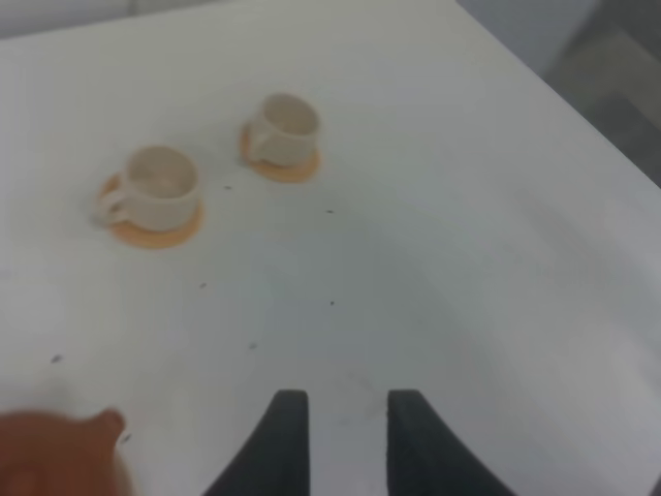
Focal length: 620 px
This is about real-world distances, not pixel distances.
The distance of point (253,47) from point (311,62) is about 6 centimetres.
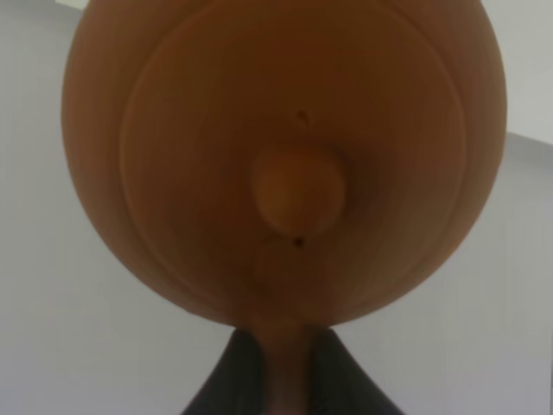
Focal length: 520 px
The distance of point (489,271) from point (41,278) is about 29 centimetres.
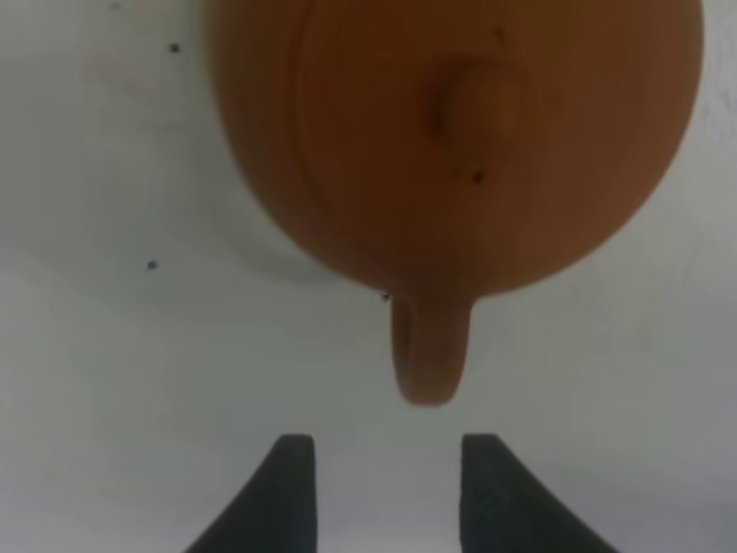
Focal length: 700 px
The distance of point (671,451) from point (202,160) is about 18 centimetres.
